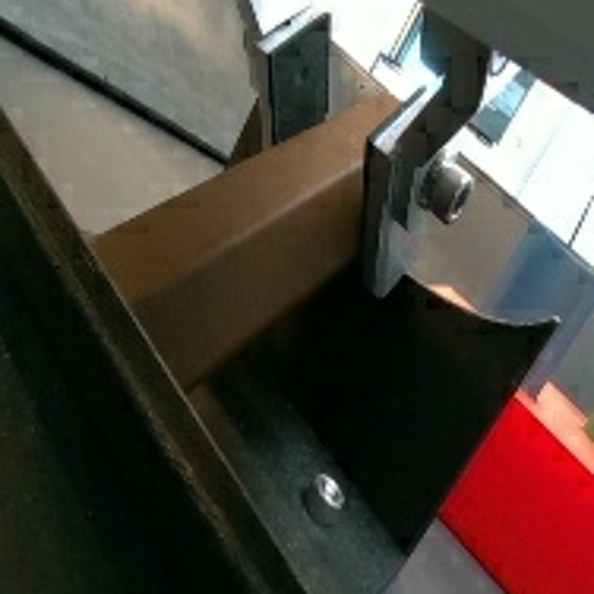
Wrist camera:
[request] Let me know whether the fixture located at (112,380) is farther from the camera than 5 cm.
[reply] Yes.
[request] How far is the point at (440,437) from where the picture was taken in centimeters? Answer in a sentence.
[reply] The distance between the camera and the point at (440,437) comes out to 14.3 cm.
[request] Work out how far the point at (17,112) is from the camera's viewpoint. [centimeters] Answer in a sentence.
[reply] Looking through the camera, the point at (17,112) is about 21.5 cm away.
